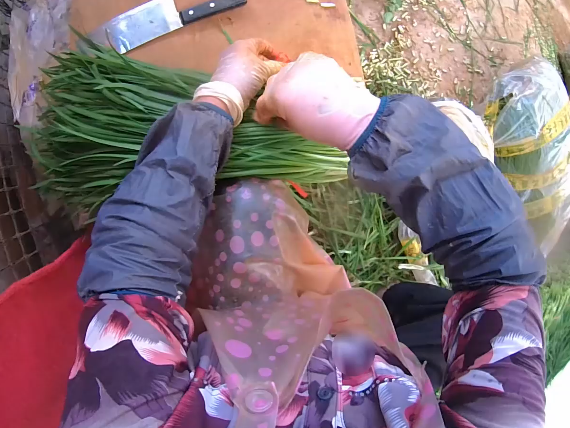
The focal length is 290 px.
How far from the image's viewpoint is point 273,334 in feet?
0.869

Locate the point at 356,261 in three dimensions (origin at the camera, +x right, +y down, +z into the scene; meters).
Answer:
(0.163, 0.111, 0.651)

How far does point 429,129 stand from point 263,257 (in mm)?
219

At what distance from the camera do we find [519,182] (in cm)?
67.5

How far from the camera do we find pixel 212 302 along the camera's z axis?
1.119ft

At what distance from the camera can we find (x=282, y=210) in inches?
13.31

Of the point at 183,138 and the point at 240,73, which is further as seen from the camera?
the point at 240,73

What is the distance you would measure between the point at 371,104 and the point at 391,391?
0.230m

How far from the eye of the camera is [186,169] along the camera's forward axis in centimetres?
24.2

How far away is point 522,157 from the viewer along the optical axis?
2.092 ft

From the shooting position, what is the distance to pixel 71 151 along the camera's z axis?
1.032 feet

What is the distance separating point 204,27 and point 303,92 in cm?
23.8

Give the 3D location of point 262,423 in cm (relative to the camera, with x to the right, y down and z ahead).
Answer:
(-1.4, 13.9, 15.6)

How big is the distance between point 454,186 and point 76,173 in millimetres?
436

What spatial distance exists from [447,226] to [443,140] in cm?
6.8

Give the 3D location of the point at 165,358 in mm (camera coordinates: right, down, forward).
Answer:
(-84, 105, 178)

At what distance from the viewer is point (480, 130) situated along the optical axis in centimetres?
58.8

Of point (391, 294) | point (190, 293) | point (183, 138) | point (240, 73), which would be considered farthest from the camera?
point (391, 294)

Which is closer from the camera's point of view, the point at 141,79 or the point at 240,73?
the point at 240,73

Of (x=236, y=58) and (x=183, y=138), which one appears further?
(x=236, y=58)

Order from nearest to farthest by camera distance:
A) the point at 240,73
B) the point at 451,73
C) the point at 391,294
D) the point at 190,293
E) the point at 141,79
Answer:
the point at 240,73, the point at 141,79, the point at 190,293, the point at 391,294, the point at 451,73

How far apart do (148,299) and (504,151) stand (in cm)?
91.0

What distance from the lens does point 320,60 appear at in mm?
242
